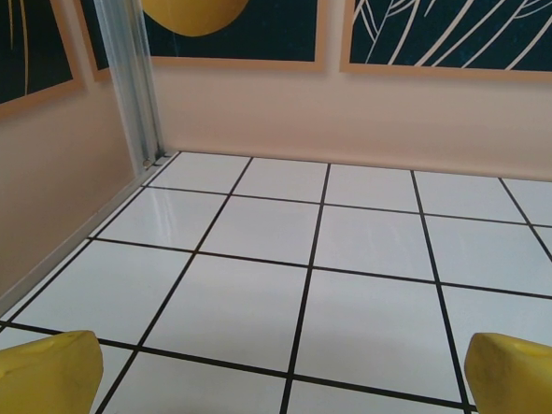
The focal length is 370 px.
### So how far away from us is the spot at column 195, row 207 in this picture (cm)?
38

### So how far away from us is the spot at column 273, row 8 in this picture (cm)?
43

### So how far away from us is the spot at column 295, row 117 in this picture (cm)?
49

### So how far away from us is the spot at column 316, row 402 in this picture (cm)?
20

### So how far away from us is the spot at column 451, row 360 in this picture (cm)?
23

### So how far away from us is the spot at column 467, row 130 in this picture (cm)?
45

